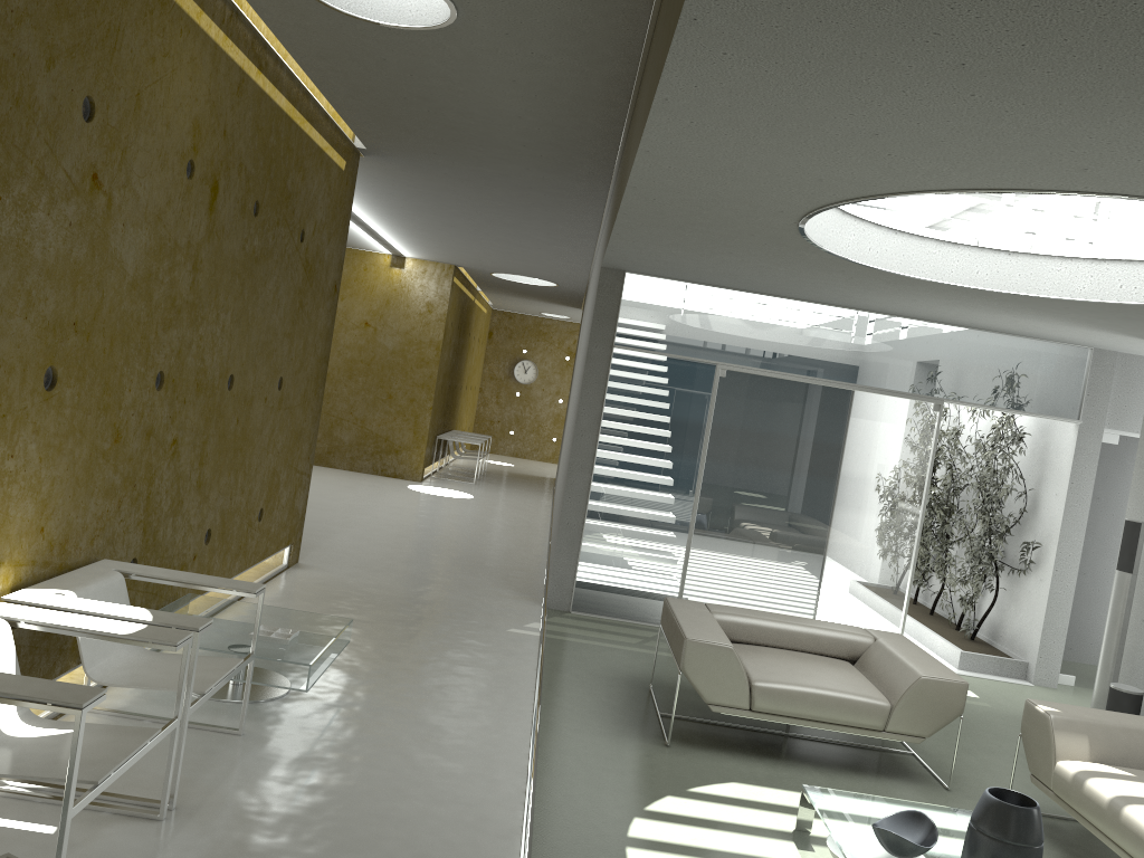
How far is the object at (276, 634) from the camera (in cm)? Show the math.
Edge pixels: (258, 630), (298, 635)
Real size ~ 19.4 cm
Apparent size = sqrt((298 - 258)**2 + (635 - 630)**2) = 40 px
Focal length ~ 990 px
Distance from the camera = focal length * real size / apparent size = 990 * 19.4 / 40 = 480.1 cm
